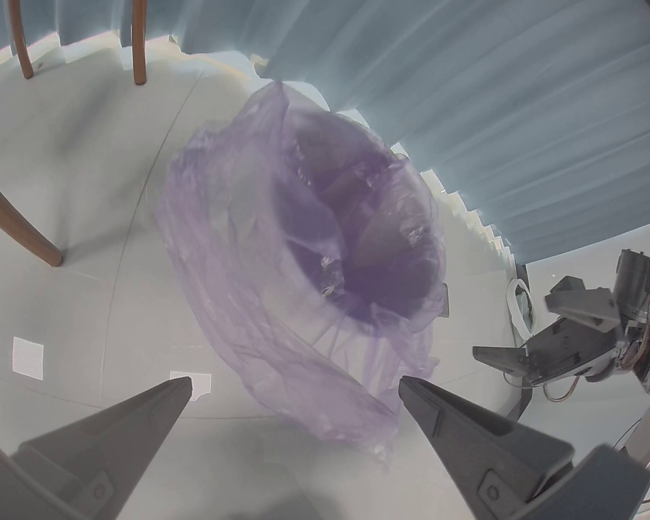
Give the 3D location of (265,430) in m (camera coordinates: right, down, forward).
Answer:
(-0.094, 0.295, 0.311)

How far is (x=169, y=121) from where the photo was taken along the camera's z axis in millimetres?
334

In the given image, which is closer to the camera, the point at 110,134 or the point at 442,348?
the point at 110,134

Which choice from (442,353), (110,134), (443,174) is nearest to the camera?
(110,134)

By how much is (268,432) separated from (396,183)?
1.411 feet

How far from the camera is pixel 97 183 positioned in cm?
23.9

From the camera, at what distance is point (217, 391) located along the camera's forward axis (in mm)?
286

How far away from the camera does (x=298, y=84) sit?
0.560m

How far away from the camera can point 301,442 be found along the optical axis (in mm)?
339

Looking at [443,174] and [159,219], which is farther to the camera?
[443,174]

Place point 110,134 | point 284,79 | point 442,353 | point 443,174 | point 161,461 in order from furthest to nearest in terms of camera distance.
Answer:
point 443,174 → point 442,353 → point 284,79 → point 110,134 → point 161,461

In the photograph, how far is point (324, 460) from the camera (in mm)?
352

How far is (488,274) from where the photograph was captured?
1.045 metres

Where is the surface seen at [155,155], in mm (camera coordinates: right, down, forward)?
(-296, -195, 307)

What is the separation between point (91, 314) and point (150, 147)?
0.303 metres

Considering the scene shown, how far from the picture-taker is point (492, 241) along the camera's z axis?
1206 mm

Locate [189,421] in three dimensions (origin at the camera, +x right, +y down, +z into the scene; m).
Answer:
(-0.200, 0.247, 0.249)

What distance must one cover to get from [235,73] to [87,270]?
0.585 meters

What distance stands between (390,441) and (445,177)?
924 millimetres

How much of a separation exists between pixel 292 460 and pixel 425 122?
35.70 inches

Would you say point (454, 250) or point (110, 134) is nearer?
point (110, 134)

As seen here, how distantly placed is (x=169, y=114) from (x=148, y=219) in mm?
242

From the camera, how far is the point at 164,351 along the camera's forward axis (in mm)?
258
